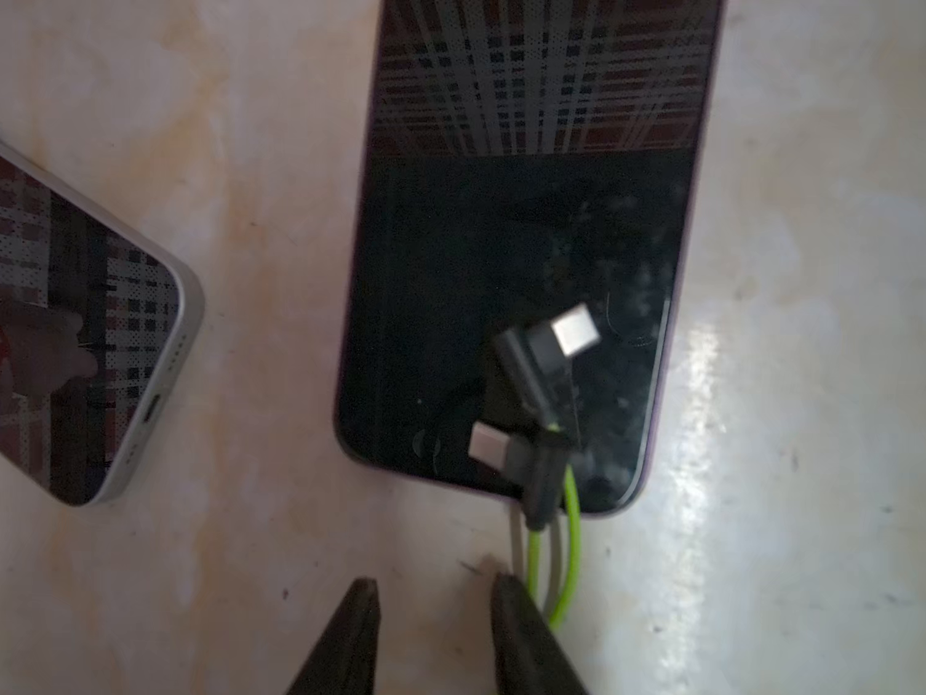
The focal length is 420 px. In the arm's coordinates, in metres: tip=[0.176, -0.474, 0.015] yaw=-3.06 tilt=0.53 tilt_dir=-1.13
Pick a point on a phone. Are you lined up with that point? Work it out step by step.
Phone: pixel (538, 109)
Spot straight below the gripper: (438, 584)
Error right in the image ~ 0.025 m
Error up in the image ~ 0.102 m
Image right, in the arm's axes = (cos(yaw), sin(yaw)) = (cos(-3.06), sin(-3.06)) = (-0.997, -0.082)
Image up, in the arm's axes = (-sin(yaw), cos(yaw)) = (0.082, -0.997)
Move = error right * image right + error up * image up = 0.025 * (-0.997, -0.082) + 0.102 * (0.082, -0.997) = (-0.017, -0.104) m
Target = tip + move = (0.176, -0.474) + (-0.017, -0.104) = (0.159, -0.578) m
Length of the move = sqrt((-0.017)**2 + (-0.104)**2) = 0.105 m
Lined up (within 0.02 m)? 0.105 >= 0.02, so no
